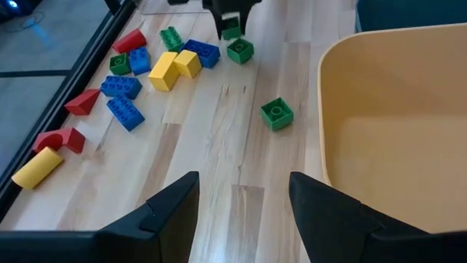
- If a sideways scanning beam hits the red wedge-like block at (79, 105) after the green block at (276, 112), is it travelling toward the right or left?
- Left.
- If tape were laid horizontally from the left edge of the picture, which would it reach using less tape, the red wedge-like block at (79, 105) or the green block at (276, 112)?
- The red wedge-like block.
